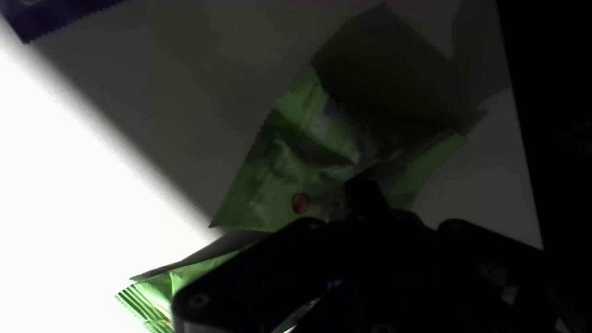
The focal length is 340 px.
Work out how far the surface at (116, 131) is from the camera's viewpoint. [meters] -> Close to 0.153 m.
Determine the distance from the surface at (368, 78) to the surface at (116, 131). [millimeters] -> Roughly 116 mm in a straight line.
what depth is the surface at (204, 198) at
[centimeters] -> About 18.1 cm.
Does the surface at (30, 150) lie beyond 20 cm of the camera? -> No.
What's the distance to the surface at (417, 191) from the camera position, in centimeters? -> 18.5 cm, roughly.
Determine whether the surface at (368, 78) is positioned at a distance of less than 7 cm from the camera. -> No.
